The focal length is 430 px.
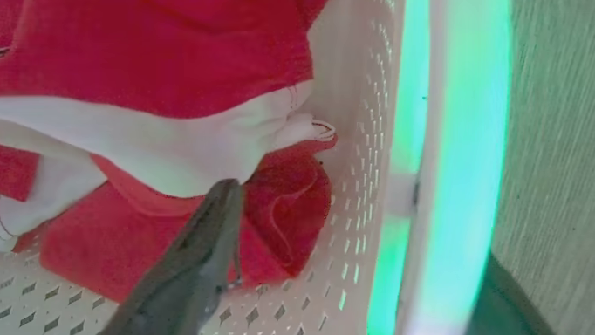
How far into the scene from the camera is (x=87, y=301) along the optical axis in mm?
217

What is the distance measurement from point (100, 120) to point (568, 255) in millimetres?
233

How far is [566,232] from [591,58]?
0.301 feet

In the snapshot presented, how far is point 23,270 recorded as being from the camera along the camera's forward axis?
0.228 metres

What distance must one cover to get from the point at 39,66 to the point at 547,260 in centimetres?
25.4

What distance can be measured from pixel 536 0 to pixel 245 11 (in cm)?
12.8

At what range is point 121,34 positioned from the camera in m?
0.158

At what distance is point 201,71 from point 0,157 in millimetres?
112

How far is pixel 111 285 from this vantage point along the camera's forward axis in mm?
207

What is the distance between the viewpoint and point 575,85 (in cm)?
18.8

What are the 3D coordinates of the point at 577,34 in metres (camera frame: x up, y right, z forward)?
(0.058, 0.123, 0.178)

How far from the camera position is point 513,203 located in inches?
8.83

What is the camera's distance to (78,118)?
16.0cm

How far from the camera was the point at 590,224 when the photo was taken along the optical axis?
21.4 centimetres

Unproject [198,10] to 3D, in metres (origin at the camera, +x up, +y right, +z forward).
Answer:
(0.060, -0.038, 0.159)

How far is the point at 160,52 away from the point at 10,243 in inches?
5.57

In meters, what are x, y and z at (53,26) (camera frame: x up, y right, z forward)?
(0.051, -0.088, 0.153)

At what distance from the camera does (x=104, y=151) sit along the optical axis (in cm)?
16.2
